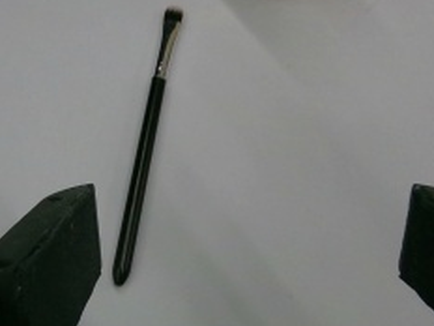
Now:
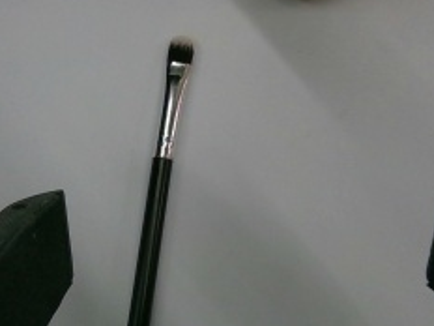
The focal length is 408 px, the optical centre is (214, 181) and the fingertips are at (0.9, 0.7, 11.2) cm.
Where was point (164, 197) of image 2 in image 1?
[159, 106]
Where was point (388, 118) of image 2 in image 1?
[324, 74]
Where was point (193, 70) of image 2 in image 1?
[182, 27]
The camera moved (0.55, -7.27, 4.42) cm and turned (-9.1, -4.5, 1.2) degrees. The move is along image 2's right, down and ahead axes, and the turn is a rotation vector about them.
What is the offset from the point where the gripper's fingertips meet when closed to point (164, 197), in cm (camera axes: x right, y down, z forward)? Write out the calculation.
In image 1: (159, 106)
Lens distortion: small
Without the rotation = (159, 106) rotated by (9.1, 4.5, -1.2) degrees = (187, 38)
Shift in y = 38 - 197 = -159 px
Pixels from centre = 38 - 181 = -143 px
Depth = (focal length * move down - pixels from centre * move ahead) / shift = (408 * (-7.27) - (-143) * 4.42) / (-159) = (-2966.16 - (-632.06)) / (-159) = -2334.1 / (-159) = 14.7 cm
Right of the camera = (x - centre x) * depth / focal length = (164 - 214) * 14.7 / 408 = -1.8 cm
Down from the camera = (y - centre y) * depth / focal length = (197 - 181) * 14.7 / 408 = 0.6 cm
From the fingertips = (right, down, depth) - fingertips = (-1.8, 0.6, 14.7) - (0.9, 0.7, 11.2) = (-2.7, -0.1, 3.5) cm
Between the fingers? no
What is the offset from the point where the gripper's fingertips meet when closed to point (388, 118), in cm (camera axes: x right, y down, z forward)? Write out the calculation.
In image 1: (324, 74)
Lens distortion: small
Without the rotation = (324, 74) rotated by (9.1, 4.5, -1.2) degrees = (364, -6)
Shift in y = -6 - 118 = -124 px
Pixels from centre = -6 - 181 = -187 px
Depth = (focal length * move down - pixels from centre * move ahead) / shift = (408 * (-7.27) - (-187) * 4.42) / (-124) = (-2966.16 - (-826.54)) / (-124) = -2139.62 / (-124) = 17.3 cm
Right of the camera = (x - centre x) * depth / focal length = (388 - 214) * 17.3 / 408 = 7.4 cm
Down from the camera = (y - centre y) * depth / focal length = (118 - 181) * 17.3 / 408 = -2.7 cm
From the fingertips = (right, down, depth) - fingertips = (7.4, -2.7, 17.3) - (0.9, 0.7, 11.2) = (6.5, -3.4, 6.1) cm
Between the fingers? no
